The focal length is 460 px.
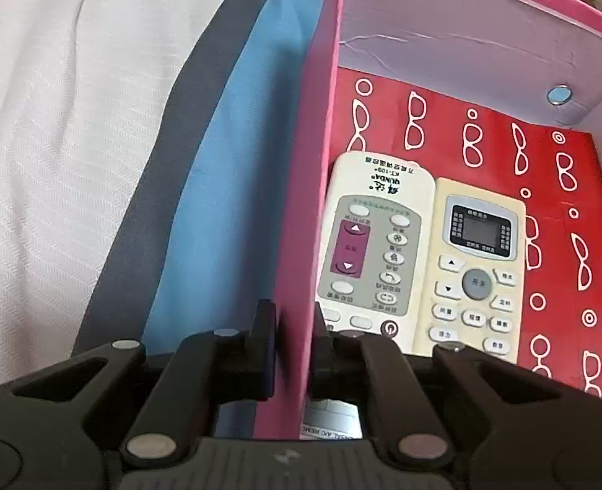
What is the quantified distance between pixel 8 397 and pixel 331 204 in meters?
0.166

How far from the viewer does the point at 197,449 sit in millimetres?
63

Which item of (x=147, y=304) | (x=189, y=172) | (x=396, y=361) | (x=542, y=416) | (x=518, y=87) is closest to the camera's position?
(x=542, y=416)

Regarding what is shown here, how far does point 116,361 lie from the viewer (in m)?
0.083

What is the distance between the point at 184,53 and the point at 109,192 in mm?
105

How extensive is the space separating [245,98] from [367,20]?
0.272 feet

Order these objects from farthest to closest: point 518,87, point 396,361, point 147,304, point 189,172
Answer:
point 518,87 > point 189,172 > point 147,304 > point 396,361

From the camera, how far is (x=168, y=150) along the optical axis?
235mm

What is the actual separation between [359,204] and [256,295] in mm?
65

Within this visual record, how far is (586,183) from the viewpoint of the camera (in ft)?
0.836

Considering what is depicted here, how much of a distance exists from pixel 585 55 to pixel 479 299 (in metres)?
0.167

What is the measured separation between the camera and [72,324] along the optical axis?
0.633ft

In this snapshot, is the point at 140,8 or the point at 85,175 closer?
the point at 85,175

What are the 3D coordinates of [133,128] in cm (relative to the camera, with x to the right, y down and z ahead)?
(-9.2, -6.3, 23.6)

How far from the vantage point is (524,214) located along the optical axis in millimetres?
227

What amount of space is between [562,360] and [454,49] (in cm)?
18.4

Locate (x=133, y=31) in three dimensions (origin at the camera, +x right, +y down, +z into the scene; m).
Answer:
(-0.108, -0.136, 0.263)

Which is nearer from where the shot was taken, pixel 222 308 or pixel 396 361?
pixel 396 361

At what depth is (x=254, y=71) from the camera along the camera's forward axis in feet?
0.872

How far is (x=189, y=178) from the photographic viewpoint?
232 mm

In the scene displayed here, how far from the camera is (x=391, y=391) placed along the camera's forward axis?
7.7cm

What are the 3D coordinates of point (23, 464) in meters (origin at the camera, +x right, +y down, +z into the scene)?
(-0.039, 0.033, 0.052)

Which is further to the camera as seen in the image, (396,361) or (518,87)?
(518,87)
